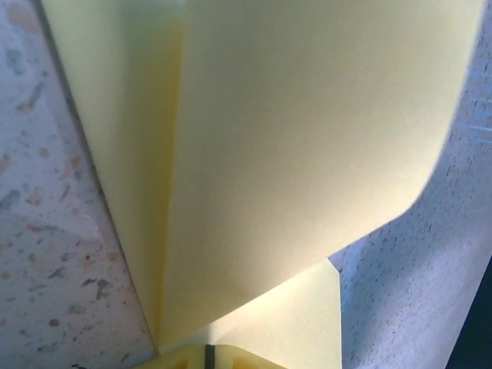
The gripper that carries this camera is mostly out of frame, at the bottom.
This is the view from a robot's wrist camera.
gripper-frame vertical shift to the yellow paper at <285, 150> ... 49 mm up
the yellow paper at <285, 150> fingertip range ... 52 mm
